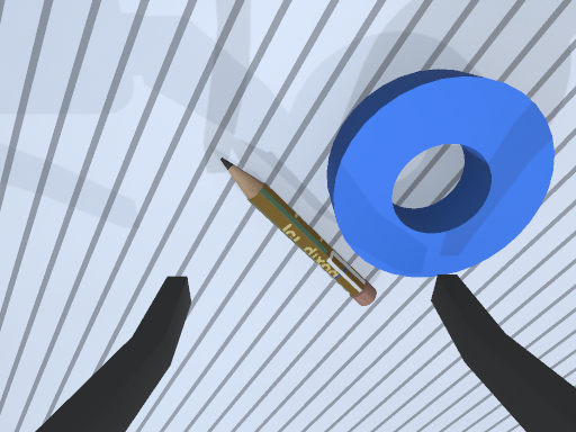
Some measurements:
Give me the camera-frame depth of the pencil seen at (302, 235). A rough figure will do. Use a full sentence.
From the viewpoint of this photo, the pencil seen at (302, 235) is 13 centimetres away.
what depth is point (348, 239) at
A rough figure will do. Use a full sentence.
From where the picture was taken, point (348, 239) is about 12 centimetres away.
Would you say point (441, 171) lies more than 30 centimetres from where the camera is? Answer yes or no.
No
